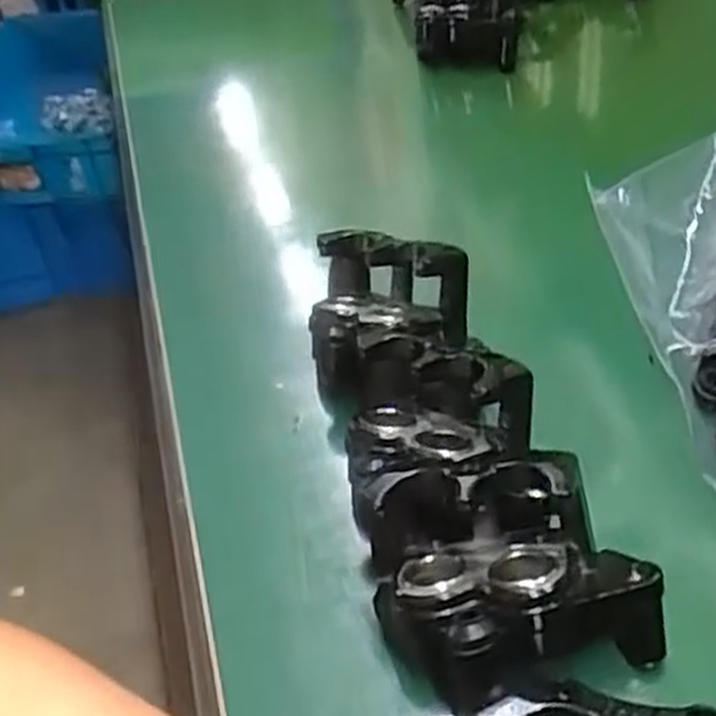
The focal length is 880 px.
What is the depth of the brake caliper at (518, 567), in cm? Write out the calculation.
Opposite edges: (376, 582), (664, 582)
Physical size ≈ 10.6 cm
Size in the image = 664 - 376 = 288 px
Distance = focal length × physical size / size in the image = 880 × 10.6 / 288 = 32.4 cm
